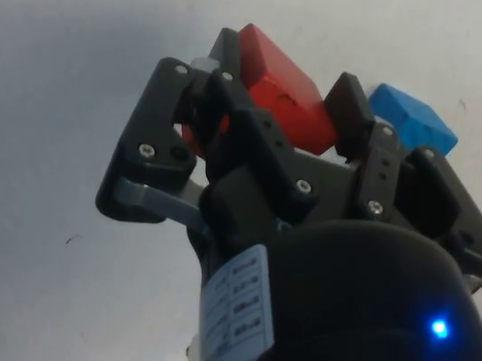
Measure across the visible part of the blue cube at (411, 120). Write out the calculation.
Physical size ≈ 6.9 cm
Endpoints: (378, 87), (445, 154)
Size in pixels = √((445 - 378)² + (154 - 87)²) = 95 px
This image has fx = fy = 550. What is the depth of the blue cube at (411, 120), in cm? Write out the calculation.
Distance = focal length × physical size / size in pixels = 550 × 6.9 / 95 = 39.9 cm
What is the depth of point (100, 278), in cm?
50.1
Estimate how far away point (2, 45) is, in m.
0.364
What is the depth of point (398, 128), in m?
0.387
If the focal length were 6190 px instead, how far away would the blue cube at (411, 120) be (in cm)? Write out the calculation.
Distance = focal length × physical size / size in pixels = 6190 × 6.9 / 95 = 449.6 cm
